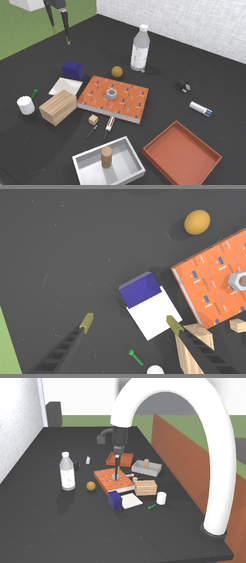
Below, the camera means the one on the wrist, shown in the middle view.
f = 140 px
What's the z-distance of the cube near column 238, row 325 from the camera?
28.2 centimeters.
What's the distance from my viewpoint to the bolt near column 135, row 356?
30.2 centimeters.
please estimate depth for the point at column 8, row 326
30.1 centimeters.
If you measured from the camera, would the tile near column 154, row 314 or the ball near column 197, row 222 be closer?
The ball.
I need the actual distance from the cube near column 238, row 325 to the ball near column 197, row 222, not the on-screen one.
22.7 centimeters.
Roughly how far is the nut near column 235, row 280 from the book near column 212, row 279 in the actual scene?
3.5 centimeters.
which is nearer, the nut near column 235, row 280 or the point at column 133, row 334
The nut near column 235, row 280.
